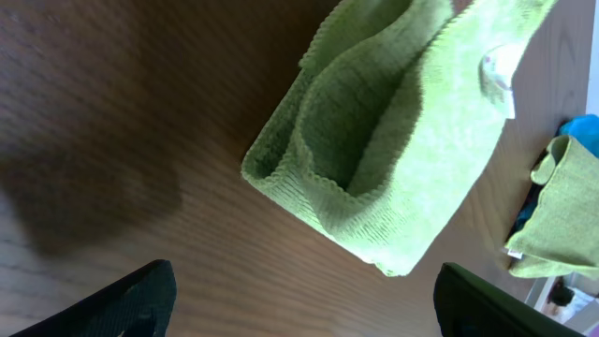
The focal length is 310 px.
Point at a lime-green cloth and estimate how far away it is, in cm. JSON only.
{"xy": [556, 241], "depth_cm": 46.7}
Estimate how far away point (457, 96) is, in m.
0.140
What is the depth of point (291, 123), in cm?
13.2
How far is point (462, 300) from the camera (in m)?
0.079
